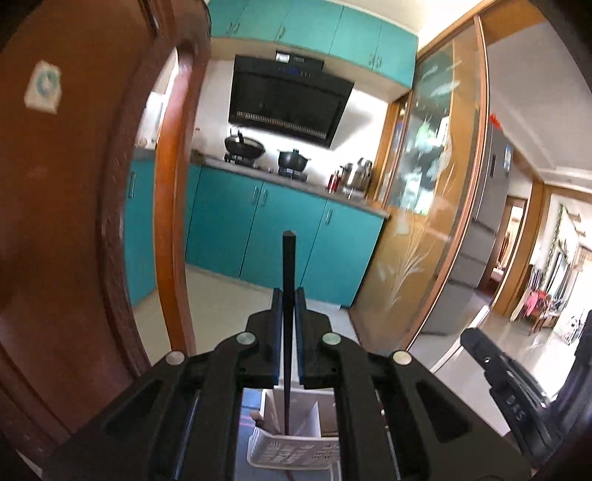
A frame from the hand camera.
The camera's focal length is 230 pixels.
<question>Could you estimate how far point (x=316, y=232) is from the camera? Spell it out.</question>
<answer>One hundred fifty-four centimetres.</answer>
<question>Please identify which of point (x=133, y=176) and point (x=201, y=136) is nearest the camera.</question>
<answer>Point (x=133, y=176).</answer>
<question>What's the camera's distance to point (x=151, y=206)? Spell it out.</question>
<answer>Ninety-four centimetres.</answer>
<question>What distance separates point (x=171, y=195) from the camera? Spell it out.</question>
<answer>Twenty-two centimetres.</answer>
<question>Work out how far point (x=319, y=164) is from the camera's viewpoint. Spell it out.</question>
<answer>One hundred ninety-four centimetres.</answer>
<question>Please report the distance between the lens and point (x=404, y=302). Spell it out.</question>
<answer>One hundred five centimetres.</answer>
